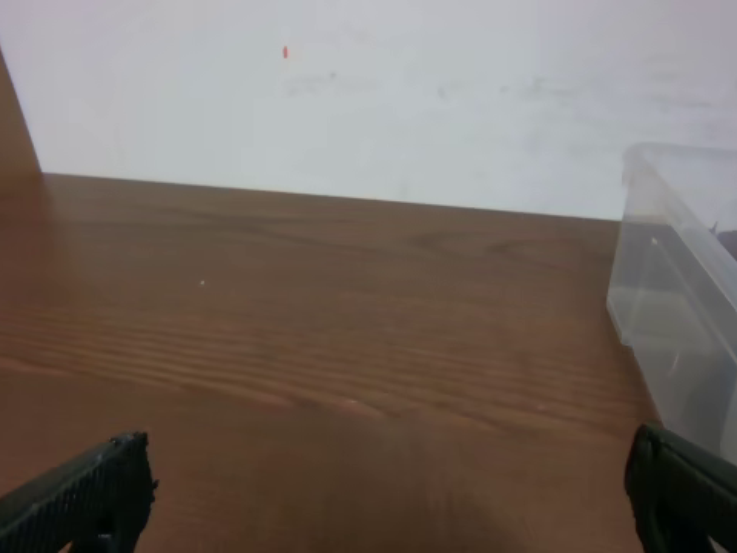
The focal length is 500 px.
What depth does the camera see the spot at pixel (237, 154) at? about 25.0 inches
What depth does the camera see the spot at pixel (671, 374) at? about 12.0 inches
What depth does the camera see the spot at pixel (297, 374) at? about 13.9 inches
What depth does the camera see the spot at pixel (561, 134) at? about 21.6 inches
